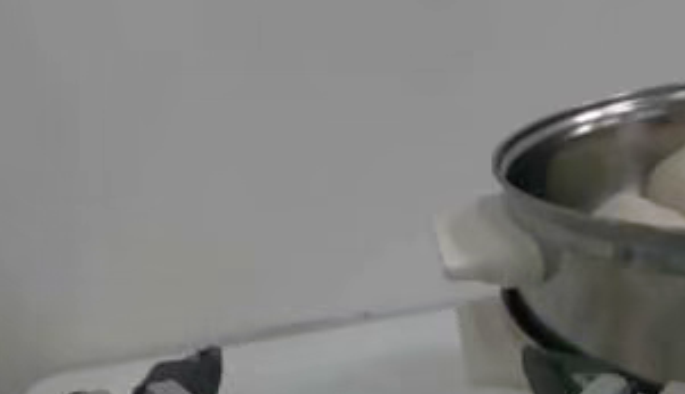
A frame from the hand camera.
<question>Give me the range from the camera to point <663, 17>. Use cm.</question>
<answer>It's roughly 67.6 centimetres from the lens.</answer>
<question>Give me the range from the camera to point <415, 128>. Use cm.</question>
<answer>It's roughly 69.8 centimetres from the lens.</answer>
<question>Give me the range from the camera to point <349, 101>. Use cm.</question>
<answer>It's roughly 68.8 centimetres from the lens.</answer>
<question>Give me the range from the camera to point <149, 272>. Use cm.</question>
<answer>It's roughly 72.8 centimetres from the lens.</answer>
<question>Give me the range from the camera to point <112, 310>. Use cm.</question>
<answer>It's roughly 73.9 centimetres from the lens.</answer>
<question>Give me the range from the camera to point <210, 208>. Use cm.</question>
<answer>It's roughly 71.2 centimetres from the lens.</answer>
